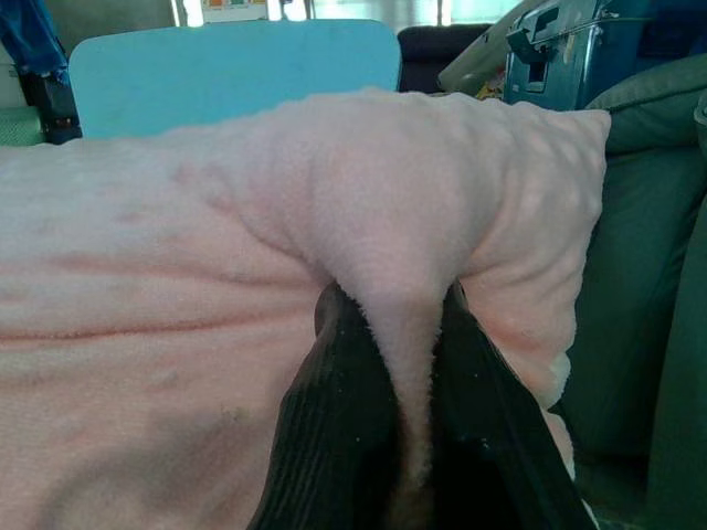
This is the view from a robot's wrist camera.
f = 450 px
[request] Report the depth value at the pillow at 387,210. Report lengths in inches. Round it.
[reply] Roughly 3 inches
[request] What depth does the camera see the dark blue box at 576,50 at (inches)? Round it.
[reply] Roughly 29 inches
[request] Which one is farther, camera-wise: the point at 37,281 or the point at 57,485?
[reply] The point at 37,281
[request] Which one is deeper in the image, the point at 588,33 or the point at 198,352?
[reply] The point at 588,33
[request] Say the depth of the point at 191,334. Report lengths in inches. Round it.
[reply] Roughly 4 inches
